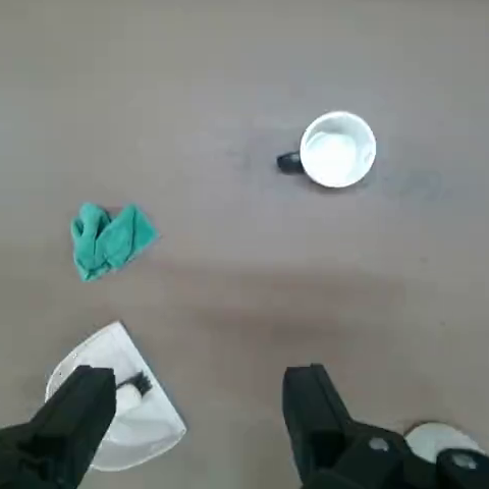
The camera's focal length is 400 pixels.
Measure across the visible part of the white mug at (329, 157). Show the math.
True size ≈ 9.7 cm
Edge pixels: (310, 177), (365, 121)
Size in pixels = √((365 - 310)² + (177 - 121)²) = 78 px
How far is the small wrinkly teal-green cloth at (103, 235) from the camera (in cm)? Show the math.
True size ≈ 12.0 cm
Edge pixels: (75, 249), (144, 215)
Size in pixels = √((144 - 75)² + (249 - 215)²) = 77 px
Depth = focal length × true size / size in pixels = 400 × 12.0 / 77 = 62.3 cm
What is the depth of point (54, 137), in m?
0.635
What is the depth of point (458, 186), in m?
0.577
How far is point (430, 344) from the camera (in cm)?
61.2
